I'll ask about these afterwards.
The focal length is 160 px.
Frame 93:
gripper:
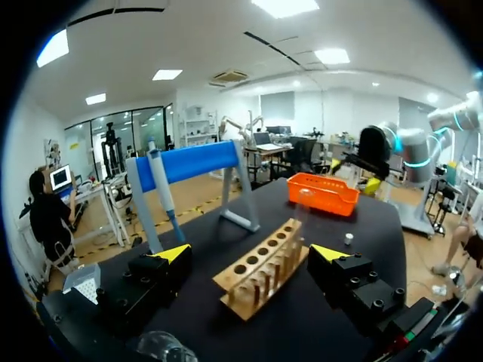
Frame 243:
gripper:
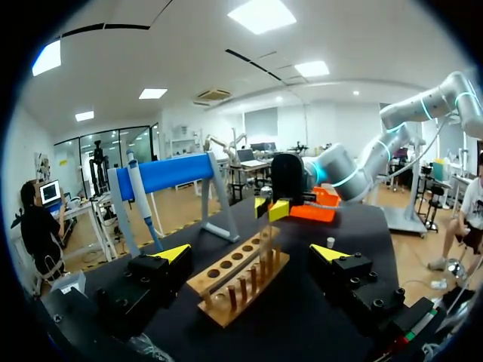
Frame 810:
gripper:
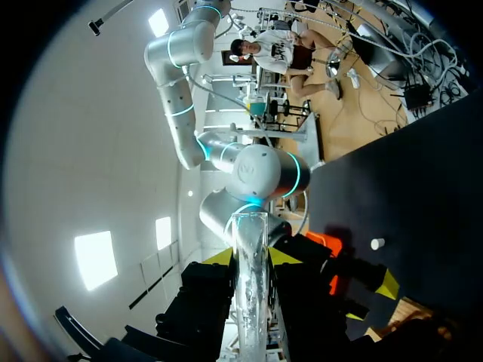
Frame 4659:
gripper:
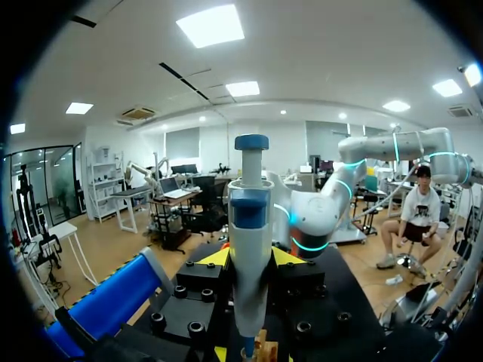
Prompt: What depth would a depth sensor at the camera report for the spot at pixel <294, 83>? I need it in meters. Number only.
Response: 2.440

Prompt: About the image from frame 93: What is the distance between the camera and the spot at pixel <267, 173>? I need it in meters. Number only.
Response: 2.894

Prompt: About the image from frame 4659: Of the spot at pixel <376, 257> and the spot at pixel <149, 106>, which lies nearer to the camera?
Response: spot at pixel <376, 257>

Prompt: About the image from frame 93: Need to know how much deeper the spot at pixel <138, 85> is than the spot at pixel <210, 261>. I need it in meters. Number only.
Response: 2.335

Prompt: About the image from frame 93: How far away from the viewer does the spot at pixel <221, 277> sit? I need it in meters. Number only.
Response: 0.226

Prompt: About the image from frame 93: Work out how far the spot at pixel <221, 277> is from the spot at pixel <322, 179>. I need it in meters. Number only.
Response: 0.606

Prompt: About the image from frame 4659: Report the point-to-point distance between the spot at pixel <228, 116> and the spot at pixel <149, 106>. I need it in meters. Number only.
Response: 2.337

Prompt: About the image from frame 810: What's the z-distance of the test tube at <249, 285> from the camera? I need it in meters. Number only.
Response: 0.096

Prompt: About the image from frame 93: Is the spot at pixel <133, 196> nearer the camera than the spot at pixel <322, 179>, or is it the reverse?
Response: spot at pixel <133, 196>

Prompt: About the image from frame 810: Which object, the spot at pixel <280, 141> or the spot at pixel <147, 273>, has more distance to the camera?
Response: spot at pixel <280, 141>

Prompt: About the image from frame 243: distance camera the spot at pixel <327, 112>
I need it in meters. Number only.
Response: 4.189

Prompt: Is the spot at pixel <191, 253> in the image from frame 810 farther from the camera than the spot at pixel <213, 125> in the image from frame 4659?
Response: No

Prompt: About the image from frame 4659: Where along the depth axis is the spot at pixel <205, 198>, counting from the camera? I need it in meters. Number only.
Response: 1.927

